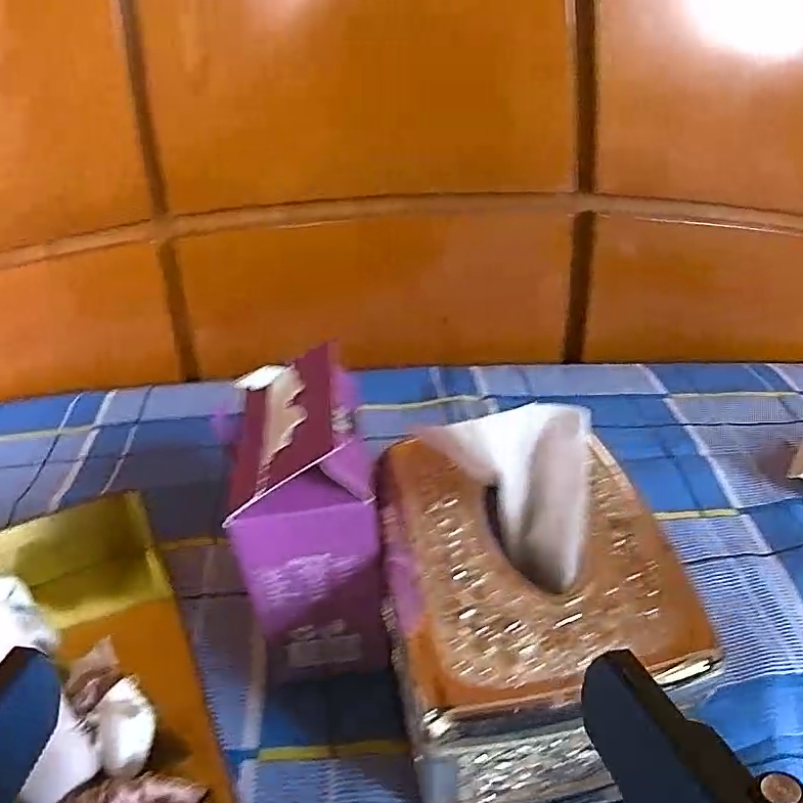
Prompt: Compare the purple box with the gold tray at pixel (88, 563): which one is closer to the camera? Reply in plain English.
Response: In the depth comparison of the purple box and the gold tray at pixel (88, 563), the closer one is the purple box.

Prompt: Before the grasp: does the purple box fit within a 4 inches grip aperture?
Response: yes

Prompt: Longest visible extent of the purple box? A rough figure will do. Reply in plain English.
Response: Along its longest axis, the purple box measures 6 inches.

